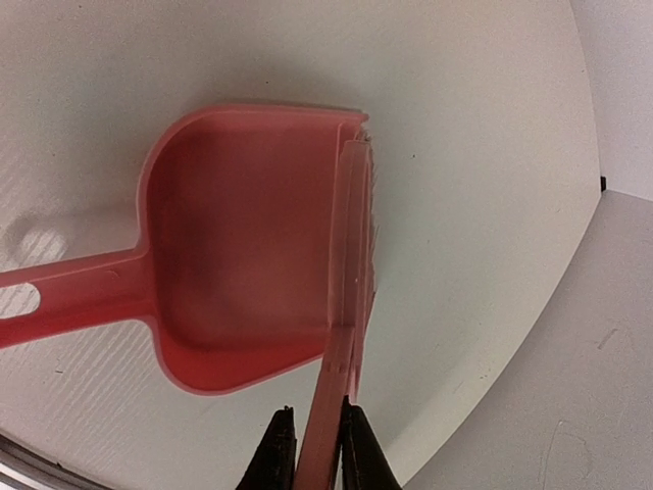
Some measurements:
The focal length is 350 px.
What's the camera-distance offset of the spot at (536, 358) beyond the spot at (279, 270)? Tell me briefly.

Around 238 mm, I think.

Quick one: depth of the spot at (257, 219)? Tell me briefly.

179 mm.

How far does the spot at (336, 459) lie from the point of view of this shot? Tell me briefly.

The depth is 73 mm.

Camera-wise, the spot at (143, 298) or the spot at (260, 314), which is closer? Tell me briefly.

The nearer one is the spot at (143, 298).

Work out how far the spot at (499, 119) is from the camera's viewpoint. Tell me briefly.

Its depth is about 267 mm.

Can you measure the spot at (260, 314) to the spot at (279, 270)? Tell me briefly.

I get 28 mm.

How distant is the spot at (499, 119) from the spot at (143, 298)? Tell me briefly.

They're about 298 mm apart.

